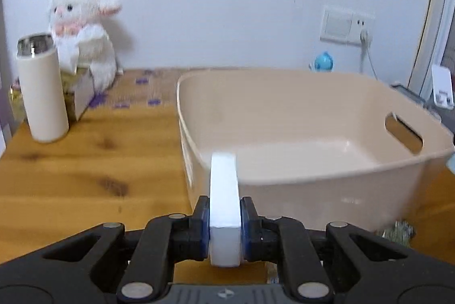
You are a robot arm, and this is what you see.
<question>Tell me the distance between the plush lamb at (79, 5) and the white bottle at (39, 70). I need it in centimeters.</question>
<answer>approximately 20.3 cm</answer>
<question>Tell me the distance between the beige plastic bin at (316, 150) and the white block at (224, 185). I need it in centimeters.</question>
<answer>approximately 31.9 cm</answer>
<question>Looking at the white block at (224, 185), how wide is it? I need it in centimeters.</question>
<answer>approximately 1.3 cm</answer>
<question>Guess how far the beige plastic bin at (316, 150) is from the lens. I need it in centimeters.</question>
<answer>approximately 43.2 cm</answer>
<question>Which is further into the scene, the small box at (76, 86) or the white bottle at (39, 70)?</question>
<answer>the small box</answer>
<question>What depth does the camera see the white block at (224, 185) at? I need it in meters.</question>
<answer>approximately 0.142 m</answer>
